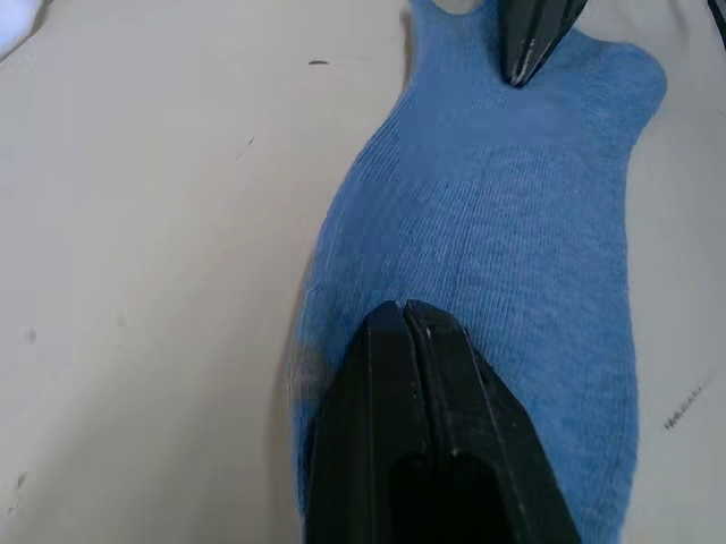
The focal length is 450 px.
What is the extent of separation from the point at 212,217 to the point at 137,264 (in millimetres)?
21

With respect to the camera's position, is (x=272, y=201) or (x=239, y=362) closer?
(x=239, y=362)

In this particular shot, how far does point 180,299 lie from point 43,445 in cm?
3.7

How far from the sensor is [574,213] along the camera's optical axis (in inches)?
4.62

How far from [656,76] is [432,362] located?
0.155 m

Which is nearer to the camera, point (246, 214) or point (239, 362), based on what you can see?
point (239, 362)

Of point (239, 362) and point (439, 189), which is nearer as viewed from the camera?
point (239, 362)

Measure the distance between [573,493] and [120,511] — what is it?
0.080 m

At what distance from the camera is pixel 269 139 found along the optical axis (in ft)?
0.434

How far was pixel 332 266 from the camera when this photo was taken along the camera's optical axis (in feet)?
0.328

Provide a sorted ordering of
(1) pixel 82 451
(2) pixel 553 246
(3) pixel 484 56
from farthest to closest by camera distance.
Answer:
(3) pixel 484 56
(2) pixel 553 246
(1) pixel 82 451

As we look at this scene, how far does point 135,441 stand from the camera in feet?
0.280

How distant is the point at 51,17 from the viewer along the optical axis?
163mm

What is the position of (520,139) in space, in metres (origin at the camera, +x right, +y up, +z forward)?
(0.048, 0.039, 0.133)

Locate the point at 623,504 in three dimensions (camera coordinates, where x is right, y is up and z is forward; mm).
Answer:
(49, -43, 82)

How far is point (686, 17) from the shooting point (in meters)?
0.217

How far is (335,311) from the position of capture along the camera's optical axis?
0.309 feet

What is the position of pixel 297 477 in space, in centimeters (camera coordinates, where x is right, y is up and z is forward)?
(-1.1, -3.8, 8.3)

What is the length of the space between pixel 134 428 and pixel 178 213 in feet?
0.176

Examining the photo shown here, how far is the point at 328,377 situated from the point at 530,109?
0.361 feet

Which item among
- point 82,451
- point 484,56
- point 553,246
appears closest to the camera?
point 82,451

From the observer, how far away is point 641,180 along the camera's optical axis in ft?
0.451

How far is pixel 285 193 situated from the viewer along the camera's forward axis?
11.9cm
